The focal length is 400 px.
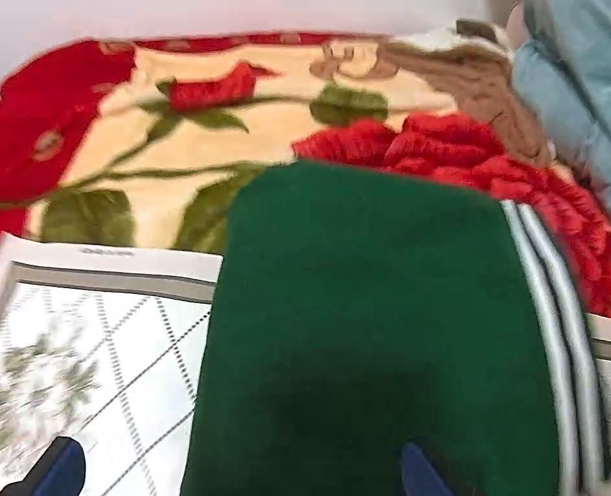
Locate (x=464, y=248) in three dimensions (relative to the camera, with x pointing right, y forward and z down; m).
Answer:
(0.122, 0.286, -0.003)

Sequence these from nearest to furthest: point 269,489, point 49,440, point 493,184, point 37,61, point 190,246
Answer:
point 269,489
point 49,440
point 190,246
point 493,184
point 37,61

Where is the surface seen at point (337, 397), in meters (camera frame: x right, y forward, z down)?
(0.020, 0.219, 0.086)

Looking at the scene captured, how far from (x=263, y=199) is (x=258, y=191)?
11mm

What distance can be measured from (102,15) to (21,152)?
0.437 metres

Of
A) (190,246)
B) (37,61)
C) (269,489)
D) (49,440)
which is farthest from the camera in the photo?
(37,61)

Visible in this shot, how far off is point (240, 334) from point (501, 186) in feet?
1.245

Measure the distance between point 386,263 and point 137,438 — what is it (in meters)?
0.223

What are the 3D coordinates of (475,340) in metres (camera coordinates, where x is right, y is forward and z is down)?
(0.113, 0.238, 0.055)

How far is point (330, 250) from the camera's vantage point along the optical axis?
0.952 ft

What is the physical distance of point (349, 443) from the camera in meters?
0.204

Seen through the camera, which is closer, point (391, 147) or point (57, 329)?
point (57, 329)

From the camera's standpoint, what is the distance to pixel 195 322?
316 mm

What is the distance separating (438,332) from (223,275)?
153 millimetres

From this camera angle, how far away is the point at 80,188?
1.358 feet

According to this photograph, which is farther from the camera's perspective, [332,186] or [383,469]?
[332,186]

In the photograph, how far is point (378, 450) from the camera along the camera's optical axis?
20.2 centimetres

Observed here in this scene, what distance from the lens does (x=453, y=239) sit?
0.958ft

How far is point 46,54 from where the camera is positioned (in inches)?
26.28

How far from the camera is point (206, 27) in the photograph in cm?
74.3

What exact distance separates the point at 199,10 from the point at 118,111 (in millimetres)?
358

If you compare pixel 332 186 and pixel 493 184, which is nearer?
pixel 332 186

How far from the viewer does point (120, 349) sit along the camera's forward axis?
294 mm
